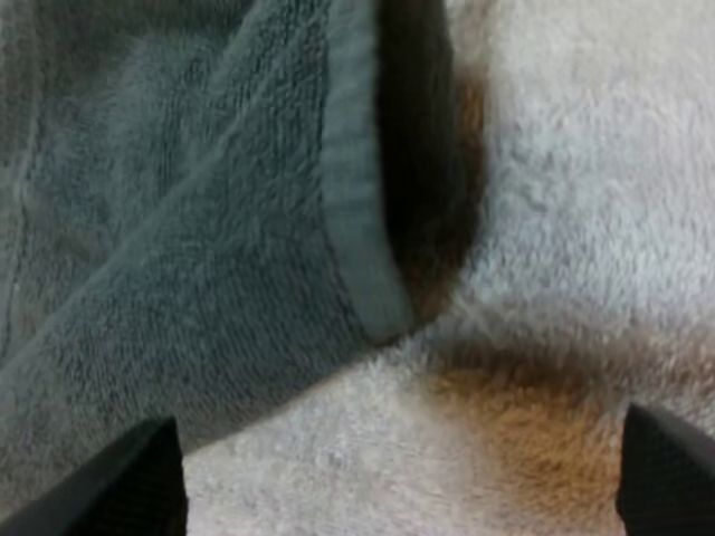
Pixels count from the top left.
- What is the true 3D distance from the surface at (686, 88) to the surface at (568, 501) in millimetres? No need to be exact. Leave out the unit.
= 100
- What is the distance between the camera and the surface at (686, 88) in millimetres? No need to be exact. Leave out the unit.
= 153
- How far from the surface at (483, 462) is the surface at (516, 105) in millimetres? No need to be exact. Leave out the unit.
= 92
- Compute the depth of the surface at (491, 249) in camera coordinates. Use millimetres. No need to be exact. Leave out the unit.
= 175
